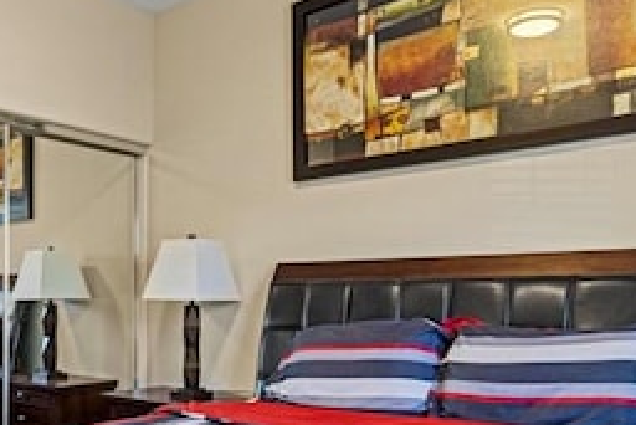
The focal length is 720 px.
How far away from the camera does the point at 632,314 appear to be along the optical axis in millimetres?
2445

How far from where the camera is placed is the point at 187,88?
12.9ft

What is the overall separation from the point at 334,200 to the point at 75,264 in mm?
1425

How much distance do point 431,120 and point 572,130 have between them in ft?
1.80

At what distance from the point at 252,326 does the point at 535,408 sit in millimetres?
1641

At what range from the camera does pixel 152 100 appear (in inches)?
161

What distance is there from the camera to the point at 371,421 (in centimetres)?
226

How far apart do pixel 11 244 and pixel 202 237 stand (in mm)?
964

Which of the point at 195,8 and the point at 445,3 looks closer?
the point at 445,3

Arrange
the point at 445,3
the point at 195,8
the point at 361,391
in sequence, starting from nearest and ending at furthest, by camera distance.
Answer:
1. the point at 361,391
2. the point at 445,3
3. the point at 195,8

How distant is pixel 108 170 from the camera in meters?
3.95

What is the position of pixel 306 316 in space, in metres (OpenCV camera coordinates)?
(-0.06, 0.46, 3.11)

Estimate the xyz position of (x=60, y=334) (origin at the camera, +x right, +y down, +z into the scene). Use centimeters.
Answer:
(-135, 63, 356)

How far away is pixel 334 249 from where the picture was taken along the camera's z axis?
3.27m

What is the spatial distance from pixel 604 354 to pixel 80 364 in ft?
8.41

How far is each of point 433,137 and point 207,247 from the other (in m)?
1.14

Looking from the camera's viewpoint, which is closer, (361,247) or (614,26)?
(614,26)

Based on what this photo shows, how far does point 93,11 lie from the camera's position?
3798mm

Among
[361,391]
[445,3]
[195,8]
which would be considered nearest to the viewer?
[361,391]

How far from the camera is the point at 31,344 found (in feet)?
11.2

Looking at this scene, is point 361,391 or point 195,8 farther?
point 195,8

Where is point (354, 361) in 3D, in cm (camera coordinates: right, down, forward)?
(12, 54, 255)

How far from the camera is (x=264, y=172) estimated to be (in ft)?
11.7
